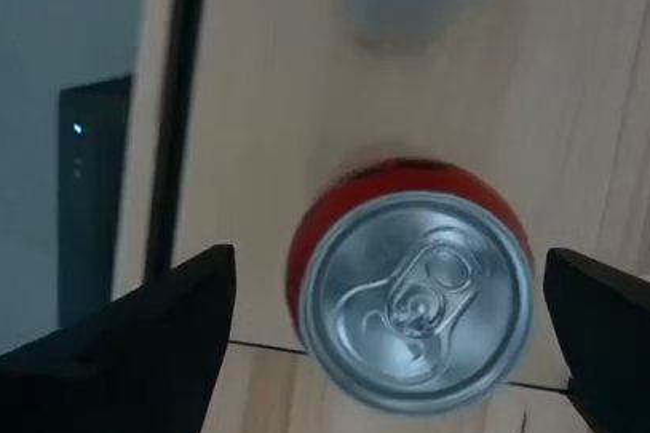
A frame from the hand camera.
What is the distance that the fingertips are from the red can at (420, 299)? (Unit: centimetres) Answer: 0.6 centimetres away.
